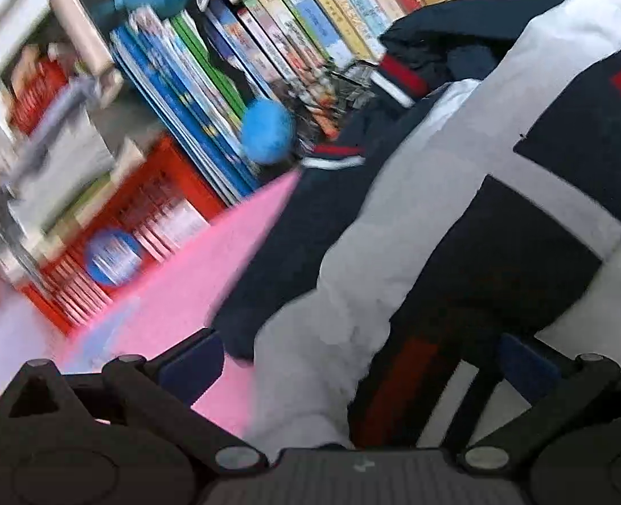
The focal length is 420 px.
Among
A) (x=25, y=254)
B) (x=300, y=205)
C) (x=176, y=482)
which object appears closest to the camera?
(x=176, y=482)

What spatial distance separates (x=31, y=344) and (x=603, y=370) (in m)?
0.693

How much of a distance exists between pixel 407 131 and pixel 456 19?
0.113 meters

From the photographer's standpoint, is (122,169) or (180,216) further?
(180,216)

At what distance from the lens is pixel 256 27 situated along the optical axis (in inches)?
18.79

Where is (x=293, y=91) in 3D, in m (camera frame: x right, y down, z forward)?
(-0.024, -0.202, 0.514)

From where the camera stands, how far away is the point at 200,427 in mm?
73

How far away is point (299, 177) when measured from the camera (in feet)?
1.410

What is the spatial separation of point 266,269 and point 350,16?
1.211 feet

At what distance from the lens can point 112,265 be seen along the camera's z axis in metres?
0.566

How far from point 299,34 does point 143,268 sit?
0.377 meters

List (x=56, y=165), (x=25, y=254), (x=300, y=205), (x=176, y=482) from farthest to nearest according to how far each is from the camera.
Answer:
(x=25, y=254) > (x=56, y=165) > (x=300, y=205) > (x=176, y=482)

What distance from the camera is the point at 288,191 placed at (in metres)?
0.461

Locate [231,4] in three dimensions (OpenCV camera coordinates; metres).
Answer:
(-0.108, -0.309, 0.468)

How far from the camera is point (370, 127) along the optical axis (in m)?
0.408

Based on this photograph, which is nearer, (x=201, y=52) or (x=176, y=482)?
(x=176, y=482)

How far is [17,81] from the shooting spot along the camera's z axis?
0.550 meters

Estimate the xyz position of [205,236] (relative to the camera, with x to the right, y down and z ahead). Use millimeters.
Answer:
(-131, -19, 521)

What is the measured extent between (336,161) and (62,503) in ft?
1.201

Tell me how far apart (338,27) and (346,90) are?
89mm

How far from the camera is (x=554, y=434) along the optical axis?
62 millimetres

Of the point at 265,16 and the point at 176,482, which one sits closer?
the point at 176,482

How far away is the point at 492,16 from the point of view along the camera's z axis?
0.281 m
